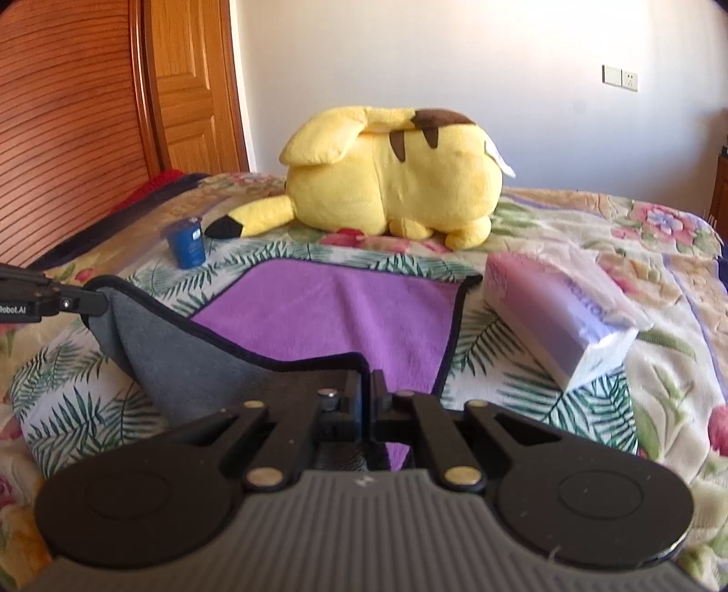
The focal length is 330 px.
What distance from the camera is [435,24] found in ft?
3.52

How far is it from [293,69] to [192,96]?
21.05 inches

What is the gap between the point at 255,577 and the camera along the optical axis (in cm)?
3.2

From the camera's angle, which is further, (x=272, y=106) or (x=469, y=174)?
(x=272, y=106)

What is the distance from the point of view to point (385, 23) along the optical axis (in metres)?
1.14

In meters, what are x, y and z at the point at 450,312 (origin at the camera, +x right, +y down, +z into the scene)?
(0.087, 0.014, 0.339)

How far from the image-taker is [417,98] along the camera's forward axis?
1312 millimetres

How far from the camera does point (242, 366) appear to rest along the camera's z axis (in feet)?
0.62

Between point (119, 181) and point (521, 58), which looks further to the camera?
point (521, 58)

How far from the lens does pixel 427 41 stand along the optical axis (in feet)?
3.71

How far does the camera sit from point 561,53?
92.8 centimetres

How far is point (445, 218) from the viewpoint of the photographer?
505 mm

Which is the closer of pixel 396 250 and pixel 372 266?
pixel 372 266

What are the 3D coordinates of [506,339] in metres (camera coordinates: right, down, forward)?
(0.136, 0.039, 0.303)

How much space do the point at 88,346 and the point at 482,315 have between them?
47.9 centimetres

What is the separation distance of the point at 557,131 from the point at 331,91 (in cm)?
107.2

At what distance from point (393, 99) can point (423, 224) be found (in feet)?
3.75

